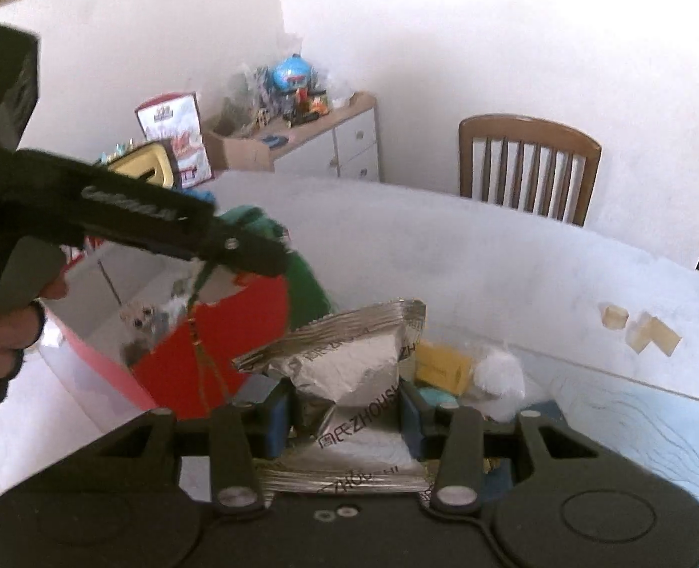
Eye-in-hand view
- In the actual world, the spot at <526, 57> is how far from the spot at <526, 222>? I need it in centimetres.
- 72.4 cm.
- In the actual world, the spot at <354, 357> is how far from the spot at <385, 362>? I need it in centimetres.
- 1.1 cm.
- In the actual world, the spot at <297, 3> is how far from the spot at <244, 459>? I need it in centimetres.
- 147.5 cm.
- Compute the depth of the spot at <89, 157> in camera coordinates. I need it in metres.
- 0.711 m.
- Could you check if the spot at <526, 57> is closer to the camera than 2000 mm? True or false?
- True.
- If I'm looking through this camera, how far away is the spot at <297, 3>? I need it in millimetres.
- 1068 mm.
